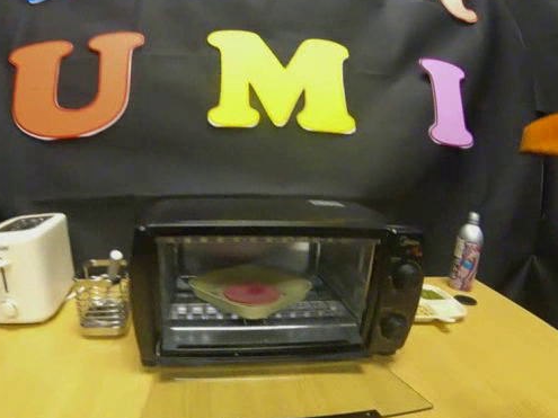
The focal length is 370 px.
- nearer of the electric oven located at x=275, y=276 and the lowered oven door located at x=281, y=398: The lowered oven door.
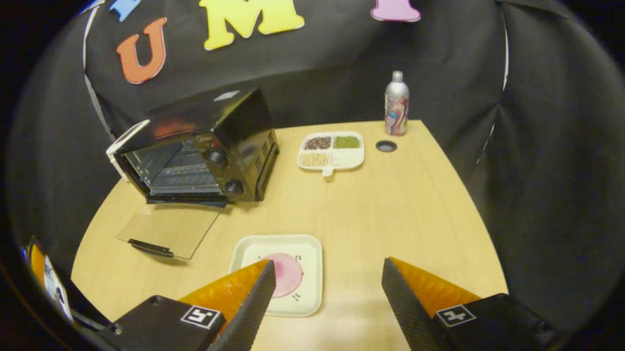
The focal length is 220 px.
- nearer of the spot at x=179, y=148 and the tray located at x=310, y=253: The tray located at x=310, y=253.
